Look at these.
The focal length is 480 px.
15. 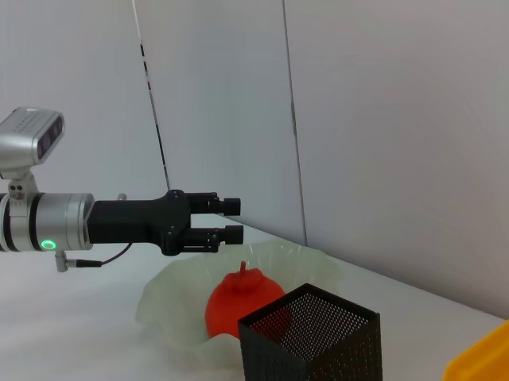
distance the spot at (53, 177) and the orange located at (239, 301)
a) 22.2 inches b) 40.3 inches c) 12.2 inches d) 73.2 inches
a)
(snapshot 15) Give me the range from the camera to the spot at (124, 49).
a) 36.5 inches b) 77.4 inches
a)
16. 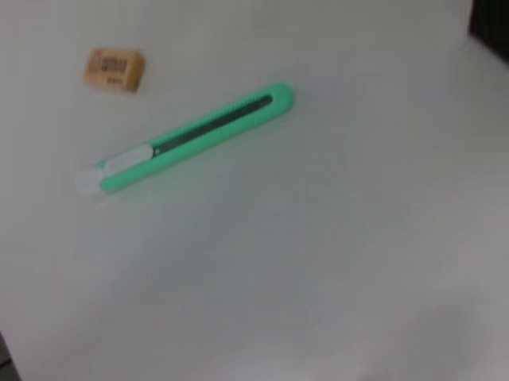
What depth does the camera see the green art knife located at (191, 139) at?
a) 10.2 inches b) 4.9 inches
a)
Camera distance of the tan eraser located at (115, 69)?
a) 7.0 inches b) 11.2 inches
b)
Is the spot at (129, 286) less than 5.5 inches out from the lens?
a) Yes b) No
b)
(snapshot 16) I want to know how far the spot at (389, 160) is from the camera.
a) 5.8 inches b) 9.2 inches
b)
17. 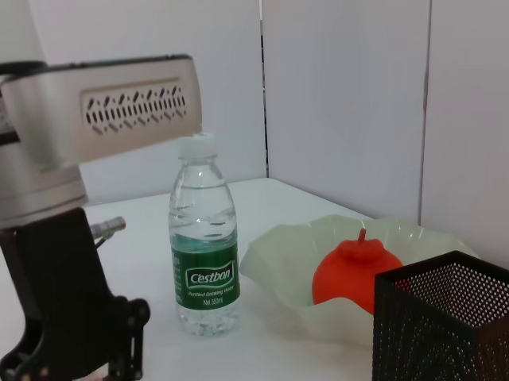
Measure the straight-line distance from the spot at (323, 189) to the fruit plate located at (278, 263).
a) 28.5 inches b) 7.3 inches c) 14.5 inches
c)
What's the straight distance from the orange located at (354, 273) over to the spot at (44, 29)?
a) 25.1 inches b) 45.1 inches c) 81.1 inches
a)
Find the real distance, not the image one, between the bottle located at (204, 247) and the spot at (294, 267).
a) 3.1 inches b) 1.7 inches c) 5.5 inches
c)
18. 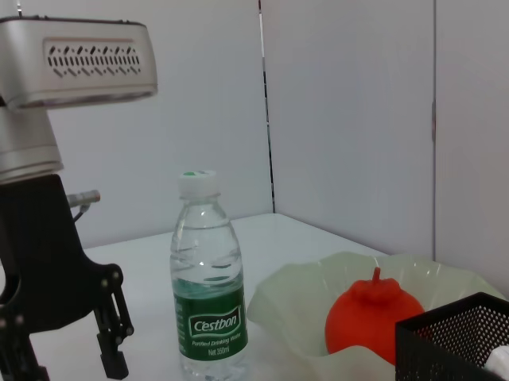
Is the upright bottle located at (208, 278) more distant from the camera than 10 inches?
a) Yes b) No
a)
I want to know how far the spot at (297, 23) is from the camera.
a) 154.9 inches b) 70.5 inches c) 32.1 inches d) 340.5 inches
c)
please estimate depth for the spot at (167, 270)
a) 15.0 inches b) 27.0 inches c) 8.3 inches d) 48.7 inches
b)
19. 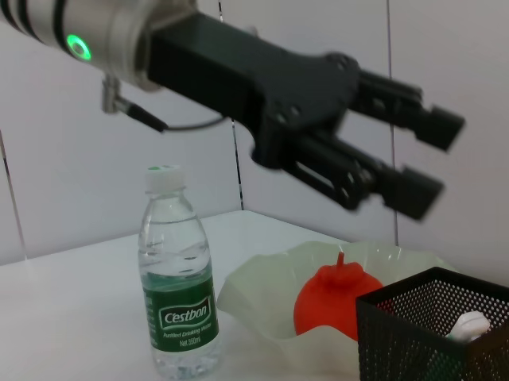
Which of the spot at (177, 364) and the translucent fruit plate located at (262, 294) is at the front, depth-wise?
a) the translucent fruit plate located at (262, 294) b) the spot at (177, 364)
b)
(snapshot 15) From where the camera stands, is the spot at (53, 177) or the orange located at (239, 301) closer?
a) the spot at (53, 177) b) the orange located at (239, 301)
b)
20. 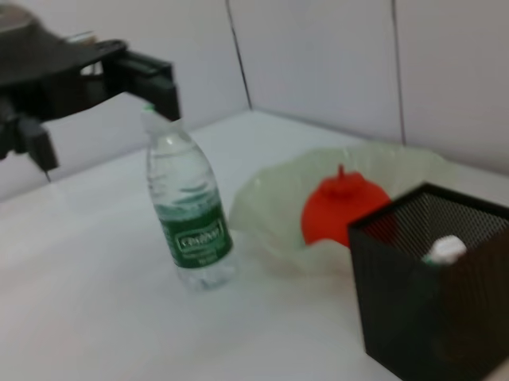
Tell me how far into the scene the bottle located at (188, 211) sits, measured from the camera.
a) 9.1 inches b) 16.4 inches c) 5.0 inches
b)
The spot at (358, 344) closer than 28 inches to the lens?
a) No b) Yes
b)
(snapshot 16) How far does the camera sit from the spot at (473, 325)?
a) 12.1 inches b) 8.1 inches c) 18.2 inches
b)
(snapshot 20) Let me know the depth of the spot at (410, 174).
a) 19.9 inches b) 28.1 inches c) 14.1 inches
a)
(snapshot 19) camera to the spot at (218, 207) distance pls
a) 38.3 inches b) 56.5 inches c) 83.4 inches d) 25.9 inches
a)
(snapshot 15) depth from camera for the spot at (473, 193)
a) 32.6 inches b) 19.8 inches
b)
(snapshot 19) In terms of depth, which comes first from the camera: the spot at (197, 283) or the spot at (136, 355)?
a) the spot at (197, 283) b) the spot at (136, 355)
a)
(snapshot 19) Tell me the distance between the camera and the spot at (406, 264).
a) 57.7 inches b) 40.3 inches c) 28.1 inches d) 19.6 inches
d)
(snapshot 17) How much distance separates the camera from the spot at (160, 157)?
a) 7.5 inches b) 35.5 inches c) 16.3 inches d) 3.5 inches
b)
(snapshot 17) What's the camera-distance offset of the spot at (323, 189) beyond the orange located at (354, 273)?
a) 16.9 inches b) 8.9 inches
a)
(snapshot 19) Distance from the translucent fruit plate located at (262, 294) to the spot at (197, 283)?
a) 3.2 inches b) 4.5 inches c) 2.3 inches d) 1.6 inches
b)
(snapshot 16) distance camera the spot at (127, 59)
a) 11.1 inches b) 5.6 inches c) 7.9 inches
a)
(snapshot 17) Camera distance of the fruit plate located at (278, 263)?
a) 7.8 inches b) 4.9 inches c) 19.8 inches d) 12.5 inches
c)
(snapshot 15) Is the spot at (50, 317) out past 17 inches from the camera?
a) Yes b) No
a)
